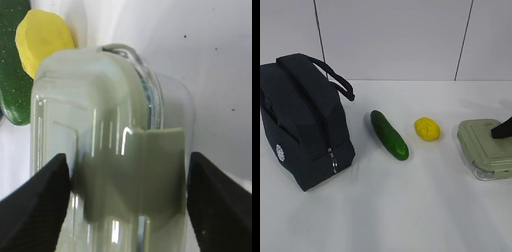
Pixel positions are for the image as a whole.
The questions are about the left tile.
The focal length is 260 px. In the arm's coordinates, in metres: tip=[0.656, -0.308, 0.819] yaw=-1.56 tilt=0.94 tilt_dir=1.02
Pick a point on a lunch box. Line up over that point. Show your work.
Lunch box: at (98, 105)
Spot straight below the gripper: (127, 170)
Error right in the image ≈ 0.003 m
Error up in the image ≈ 0.030 m
Image right, in the arm's axes = (cos(yaw), sin(yaw)) = (cos(-1.56), sin(-1.56)) = (0.011, -1.000)
Image up, in the arm's axes = (-sin(yaw), cos(yaw)) = (1.000, 0.011)
Move = error right × image right + error up × image up = 0.003 × (0.011, -1.000) + 0.030 × (1.000, 0.011) = (0.030, -0.003) m
New position = tip + move = (0.656, -0.308) + (0.030, -0.003) = (0.686, -0.311) m
Distance to move = √(0.030² + (-0.003)²) = 0.030 m
Lined up before moving (within 0.02 m)? 0.030 ≥ 0.02, so no
